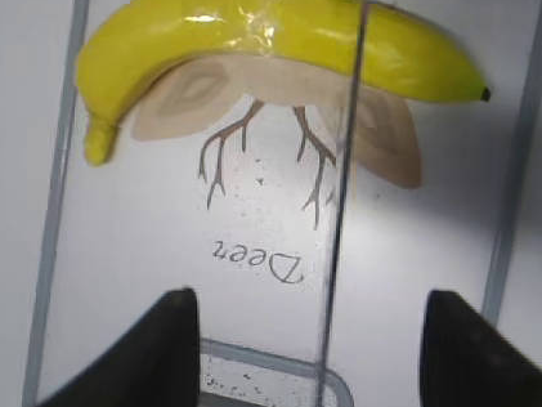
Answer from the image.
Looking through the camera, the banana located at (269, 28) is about 26.1 cm away.
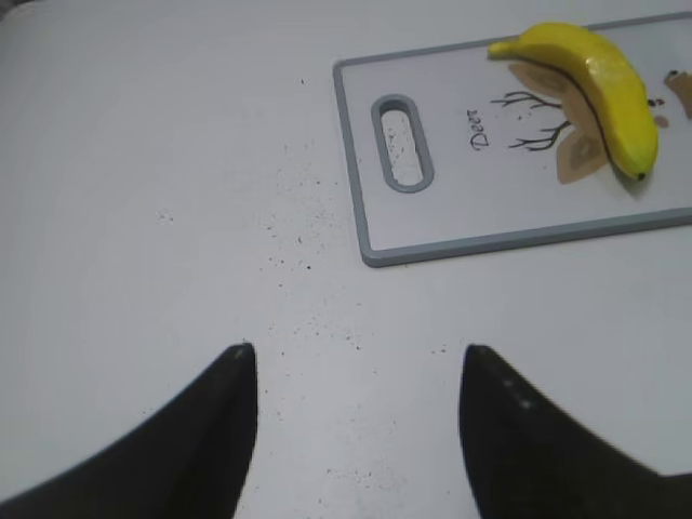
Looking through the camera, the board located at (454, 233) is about 38.8 cm away.
